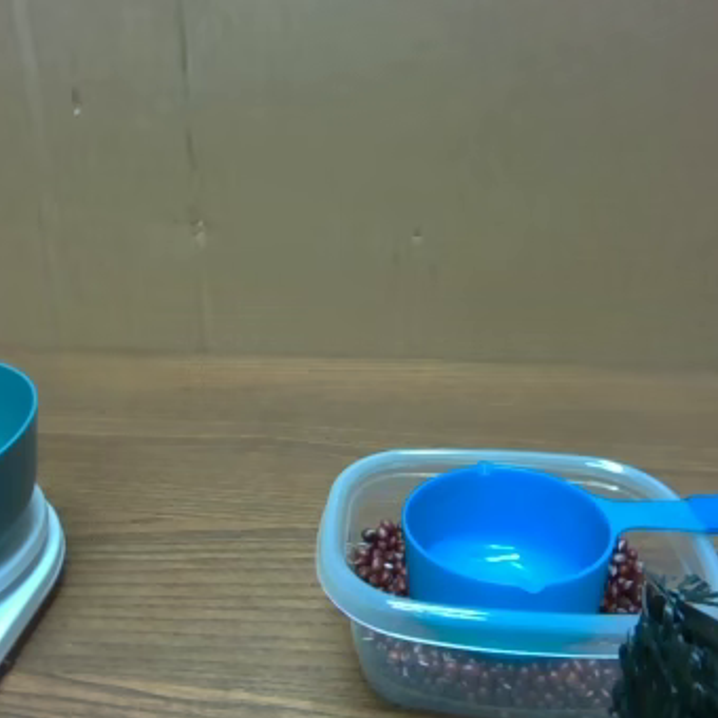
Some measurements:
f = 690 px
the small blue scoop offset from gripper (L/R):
Right by 9.7 centimeters
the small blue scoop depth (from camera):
32.3 centimeters
